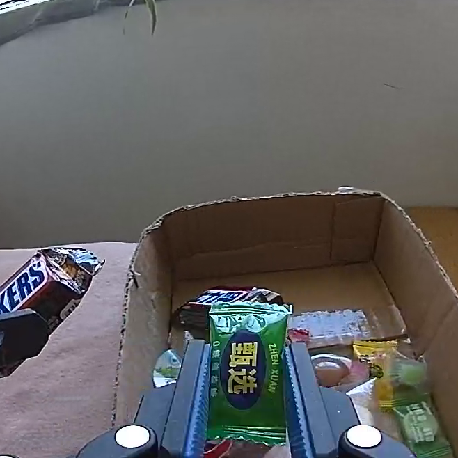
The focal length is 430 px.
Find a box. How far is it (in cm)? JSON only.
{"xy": [329, 250], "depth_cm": 31.0}
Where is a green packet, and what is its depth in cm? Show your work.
Pixel: (244, 333)
Edge pixels: (244, 439), (250, 302)
Apparent size = sqrt((250 - 244)^2 + (439 - 302)^2) = 137 px
Actual size: about 4.0 cm
Distance from the camera = focal length * actual size / apparent size = 430 * 4.0 / 137 = 12.6 cm
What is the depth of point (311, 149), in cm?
72.1
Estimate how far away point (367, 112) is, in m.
0.678
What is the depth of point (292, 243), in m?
0.306
